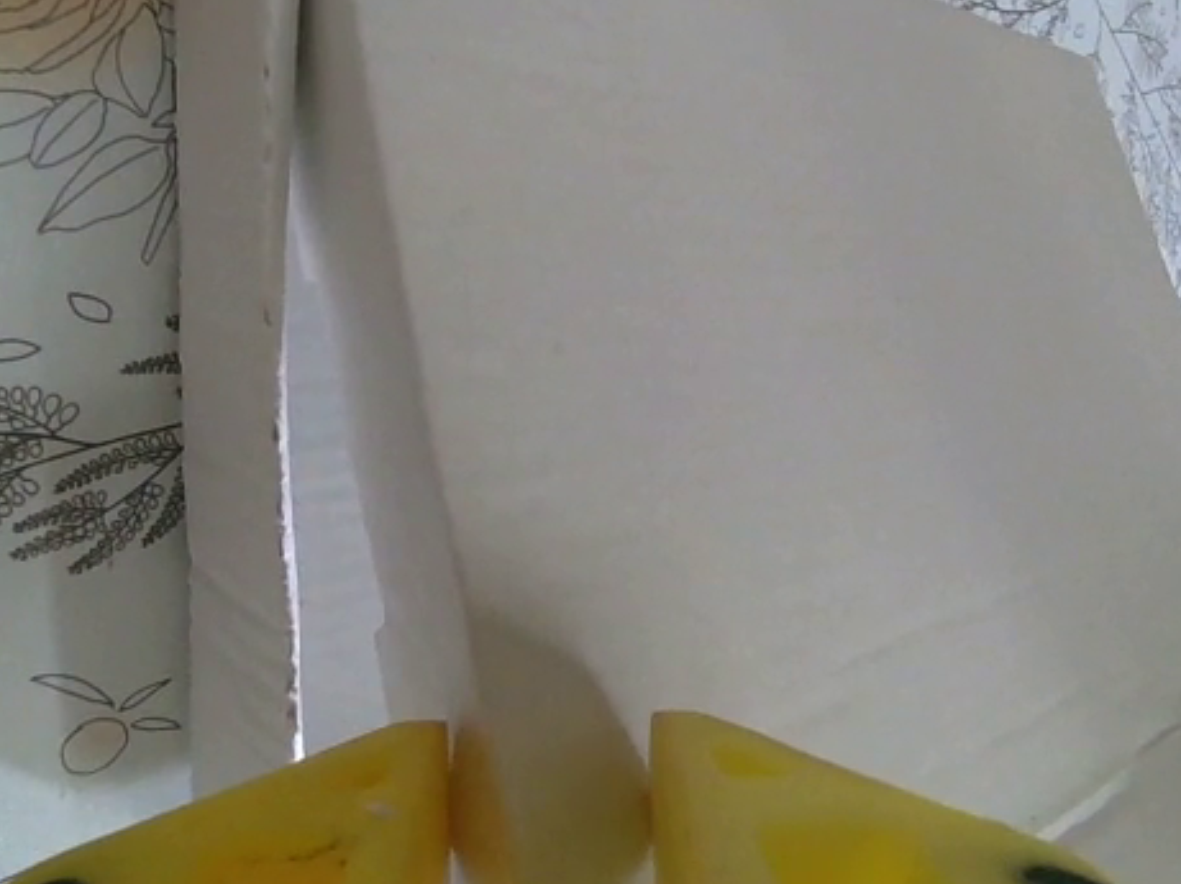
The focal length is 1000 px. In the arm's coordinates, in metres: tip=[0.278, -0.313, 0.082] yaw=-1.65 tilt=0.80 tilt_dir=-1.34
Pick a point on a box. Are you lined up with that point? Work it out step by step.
Box: at (731, 298)
Going straight down, the gripper lands at: (553, 766)
Error right in the image ≈ 0.044 m
Error up in the image ≈ 0.038 m
Image right, in the arm's axes = (cos(yaw), sin(yaw)) = (cos(-1.65), sin(-1.65)) = (-0.079, -0.997)
Image up, in the arm's axes = (-sin(yaw), cos(yaw)) = (0.997, -0.079)
Move = error right * image right + error up * image up = 0.044 * (-0.079, -0.997) + 0.038 * (0.997, -0.079) = (0.034, -0.047) m
Target = tip + move = (0.278, -0.313) + (0.034, -0.047) = (0.312, -0.360) m
Distance to move = sqrt(0.034^2 + (-0.047)^2) = 0.058 m
Lined up (within 0.02 m)? 0.058 >= 0.02, so no
